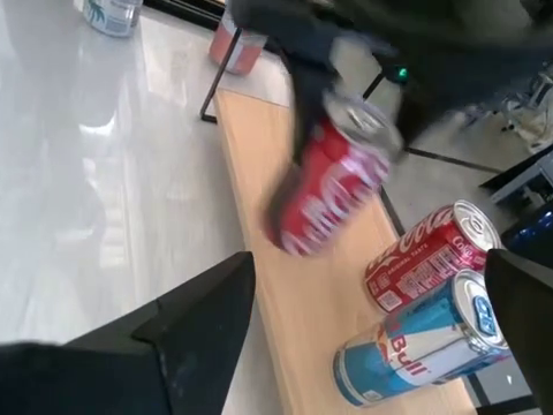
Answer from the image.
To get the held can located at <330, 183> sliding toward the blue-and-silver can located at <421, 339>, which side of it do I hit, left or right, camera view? left
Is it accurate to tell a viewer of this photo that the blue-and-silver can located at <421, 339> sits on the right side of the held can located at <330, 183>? yes
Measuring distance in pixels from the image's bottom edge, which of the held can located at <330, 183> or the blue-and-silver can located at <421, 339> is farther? the held can
